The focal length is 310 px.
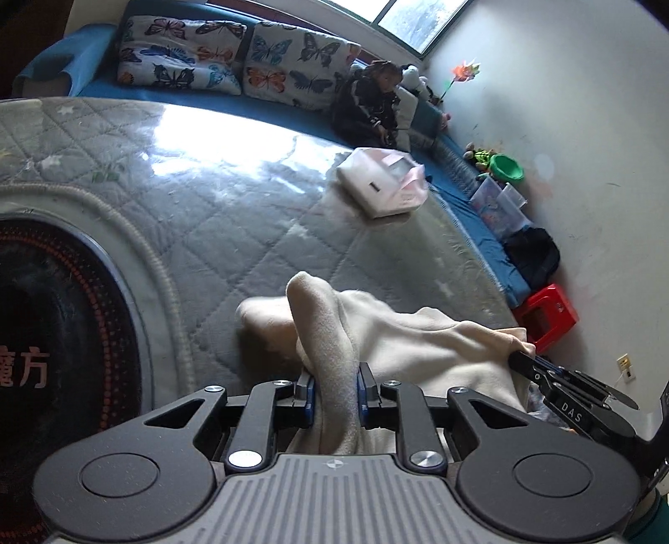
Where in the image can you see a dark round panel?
(50, 331)

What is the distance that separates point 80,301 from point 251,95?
4.903 feet

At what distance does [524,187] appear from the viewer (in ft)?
5.765

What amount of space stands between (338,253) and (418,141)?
2.128 meters

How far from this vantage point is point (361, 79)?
4.644ft

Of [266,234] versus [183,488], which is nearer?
[183,488]

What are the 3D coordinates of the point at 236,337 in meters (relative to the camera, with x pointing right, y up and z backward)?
(-0.062, -0.028, -0.185)

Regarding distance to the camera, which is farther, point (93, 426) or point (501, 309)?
point (501, 309)

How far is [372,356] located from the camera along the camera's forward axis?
195mm

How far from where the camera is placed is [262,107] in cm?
122.8

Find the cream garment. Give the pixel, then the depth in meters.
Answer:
(402, 347), 0.210 meters

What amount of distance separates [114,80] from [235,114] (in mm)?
582

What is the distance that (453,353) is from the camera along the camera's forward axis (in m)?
0.225

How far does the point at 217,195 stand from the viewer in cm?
24.9

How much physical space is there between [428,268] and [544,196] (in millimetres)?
1911

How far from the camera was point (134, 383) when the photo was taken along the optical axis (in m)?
0.136

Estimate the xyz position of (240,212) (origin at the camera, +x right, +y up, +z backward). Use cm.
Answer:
(-8.2, 7.0, -25.2)

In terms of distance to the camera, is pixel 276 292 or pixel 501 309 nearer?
pixel 276 292

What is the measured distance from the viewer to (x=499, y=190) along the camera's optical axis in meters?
1.668
